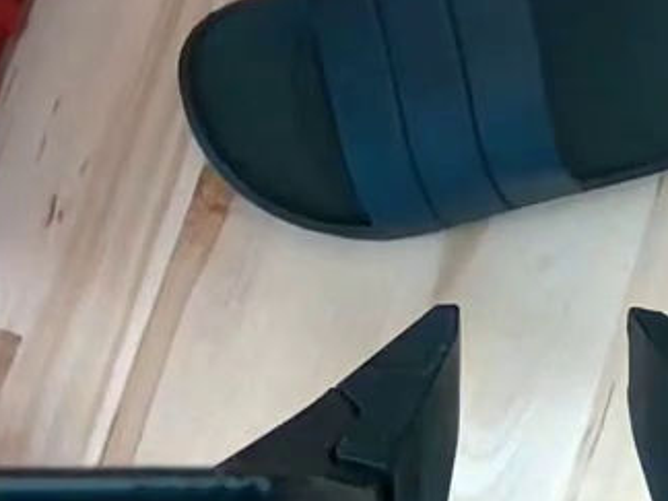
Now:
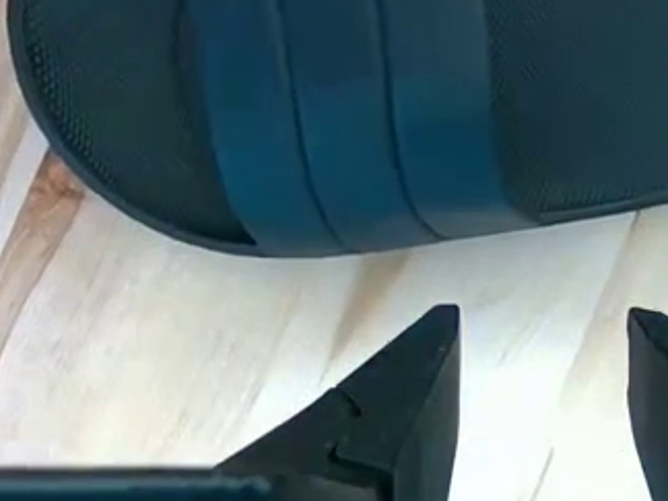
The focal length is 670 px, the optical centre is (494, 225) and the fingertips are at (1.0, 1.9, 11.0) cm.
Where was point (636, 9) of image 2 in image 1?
[640, 18]
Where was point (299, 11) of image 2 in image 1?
[400, 43]
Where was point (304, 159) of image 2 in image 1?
[410, 151]
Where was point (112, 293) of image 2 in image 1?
[255, 283]
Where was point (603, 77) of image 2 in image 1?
[622, 68]
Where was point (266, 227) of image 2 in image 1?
[383, 204]
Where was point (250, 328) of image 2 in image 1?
[364, 300]
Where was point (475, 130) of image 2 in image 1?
[535, 115]
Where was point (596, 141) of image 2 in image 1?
[623, 114]
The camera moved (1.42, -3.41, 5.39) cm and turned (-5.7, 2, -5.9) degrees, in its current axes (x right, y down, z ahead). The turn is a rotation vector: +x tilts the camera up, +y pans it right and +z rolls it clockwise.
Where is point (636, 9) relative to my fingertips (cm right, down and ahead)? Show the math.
In image 1: (640, 18)
Lens distortion: small
Corrected for the turn = (640, 18) rotated by (5.7, -2, 5.9) degrees = (645, -40)
Disparity in y = -40 - 9 = -49 px
Pixels from centre = -40 - 225 = -265 px
Depth = (focal length * move down - pixels from centre * move ahead) / disparity = (670 * (-3.41) - (-265) * 5.39) / (-49) = (-2284.7 - (-1428.35)) / (-49) = -856.35 / (-49) = 17.5 cm
Right of the camera = (x - centre x) * depth / focal length = (636 - 494) * 17.5 / 670 = 3.7 cm
Down from the camera = (y - centre y) * depth / focal length = (9 - 225) * 17.5 / 670 = -5.6 cm
Offset = (right, down, depth) - fingertips = (3.7, -5.6, 17.5) - (1.0, 1.9, 11.0) = (2.7, -7.5, 6.5) cm
Between the fingers? no
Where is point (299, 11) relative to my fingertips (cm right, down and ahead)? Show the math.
In image 1: (400, 43)
Lens distortion: small
Corrected for the turn = (400, 43) rotated by (5.7, -2, 5.9) degrees = (396, -42)
Disparity in x = 396 - 299 = 97 px
Pixels from centre = 396 - 494 = -98 px
Depth = (focal length * move right - pixels from centre * move ahead) / disparity = (670 * 1.42 - (-98) * 5.39) / 97 = (951.4 - (-528.22)) / 97 = 1479.62 / 97 = 15.3 cm
Right of the camera = (x - centre x) * depth / focal length = (299 - 494) * 15.3 / 670 = -4.5 cm
Down from the camera = (y - centre y) * depth / focal length = (11 - 225) * 15.3 / 670 = -4.9 cm
Offset = (right, down, depth) - fingertips = (-4.5, -4.9, 15.3) - (1.0, 1.9, 11.0) = (-5.5, -6.8, 4.3) cm
Between the fingers? no
